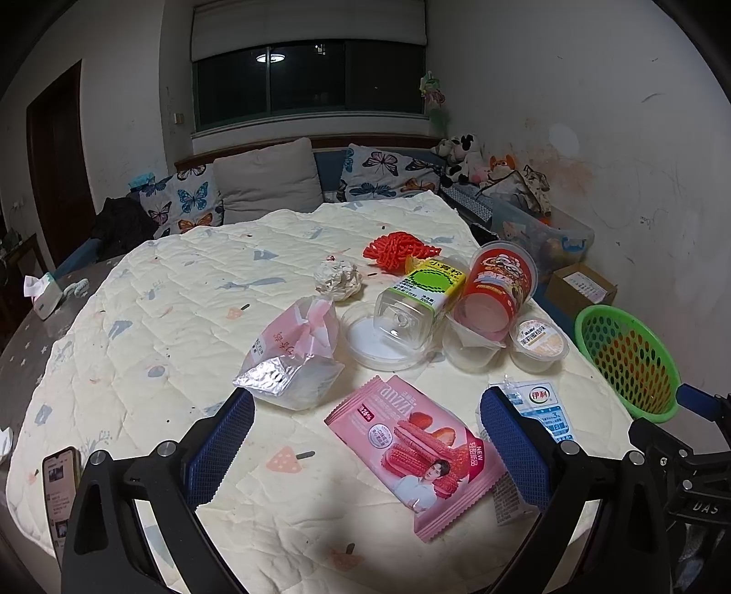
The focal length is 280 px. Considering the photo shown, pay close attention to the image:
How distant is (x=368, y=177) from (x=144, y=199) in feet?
4.65

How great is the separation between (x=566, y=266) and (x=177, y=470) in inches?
47.03

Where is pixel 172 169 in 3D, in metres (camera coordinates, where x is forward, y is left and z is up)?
(1.450, 1.354, 0.993)

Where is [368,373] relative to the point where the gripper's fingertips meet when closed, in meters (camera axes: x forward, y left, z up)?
(0.131, -0.004, -0.025)

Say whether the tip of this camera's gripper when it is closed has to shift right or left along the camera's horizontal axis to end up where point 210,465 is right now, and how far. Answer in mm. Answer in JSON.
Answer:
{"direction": "left", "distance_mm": 47}

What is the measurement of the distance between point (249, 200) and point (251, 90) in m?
1.32

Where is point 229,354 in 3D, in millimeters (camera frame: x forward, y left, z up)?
(278, 147, -47)

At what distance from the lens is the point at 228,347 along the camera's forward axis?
28.5 centimetres

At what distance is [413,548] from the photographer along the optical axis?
13.6 cm

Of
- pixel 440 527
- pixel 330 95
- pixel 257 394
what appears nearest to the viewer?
pixel 440 527

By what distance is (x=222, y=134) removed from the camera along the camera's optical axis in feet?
5.82

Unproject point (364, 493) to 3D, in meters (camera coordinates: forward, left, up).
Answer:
(0.171, 0.000, -0.130)

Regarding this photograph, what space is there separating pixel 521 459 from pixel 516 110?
1675 millimetres

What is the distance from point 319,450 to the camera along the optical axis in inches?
7.81

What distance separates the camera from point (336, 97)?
1898 mm

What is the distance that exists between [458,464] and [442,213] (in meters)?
0.53

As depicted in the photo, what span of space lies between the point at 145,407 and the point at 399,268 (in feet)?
1.21

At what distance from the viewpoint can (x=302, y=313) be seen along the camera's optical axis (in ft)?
0.76

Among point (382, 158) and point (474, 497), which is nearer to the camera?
point (474, 497)

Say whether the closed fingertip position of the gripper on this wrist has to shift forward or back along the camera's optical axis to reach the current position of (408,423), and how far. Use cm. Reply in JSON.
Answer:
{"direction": "forward", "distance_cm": 5.1}

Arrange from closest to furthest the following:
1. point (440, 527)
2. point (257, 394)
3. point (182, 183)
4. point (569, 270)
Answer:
1. point (440, 527)
2. point (257, 394)
3. point (569, 270)
4. point (182, 183)

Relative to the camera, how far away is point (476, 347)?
0.24m

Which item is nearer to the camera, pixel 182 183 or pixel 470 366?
pixel 470 366

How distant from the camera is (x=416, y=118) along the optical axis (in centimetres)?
201.0

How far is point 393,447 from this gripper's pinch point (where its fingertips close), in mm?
74

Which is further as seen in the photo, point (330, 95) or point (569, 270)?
point (330, 95)

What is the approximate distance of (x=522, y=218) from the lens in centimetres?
92.5
